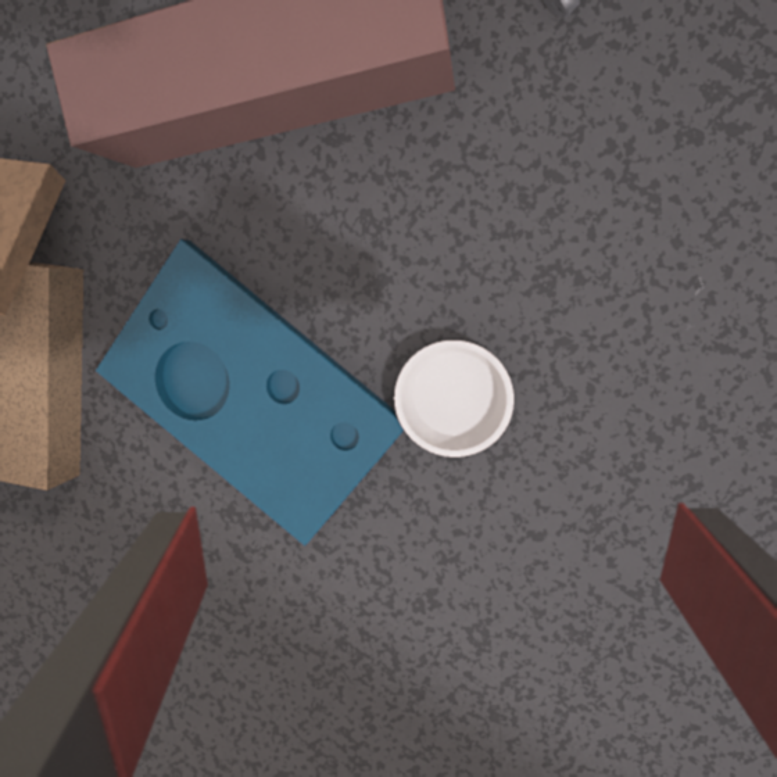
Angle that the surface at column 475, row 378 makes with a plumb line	90 degrees
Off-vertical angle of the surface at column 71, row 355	0 degrees
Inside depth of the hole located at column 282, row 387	0.6 cm
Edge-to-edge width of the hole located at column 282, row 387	1.6 cm
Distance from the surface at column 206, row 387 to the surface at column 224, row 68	13.9 cm
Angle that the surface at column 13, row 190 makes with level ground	29 degrees
